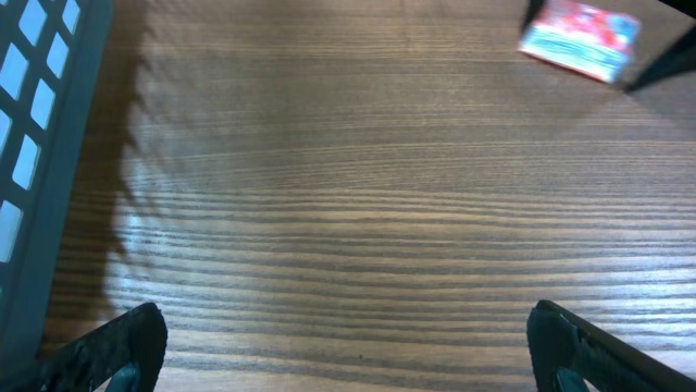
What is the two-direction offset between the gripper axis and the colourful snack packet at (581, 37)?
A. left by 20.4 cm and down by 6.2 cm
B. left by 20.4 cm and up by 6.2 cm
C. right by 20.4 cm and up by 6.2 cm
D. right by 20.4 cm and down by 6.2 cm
C.
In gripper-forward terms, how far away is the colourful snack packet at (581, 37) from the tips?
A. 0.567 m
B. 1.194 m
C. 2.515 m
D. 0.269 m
D.
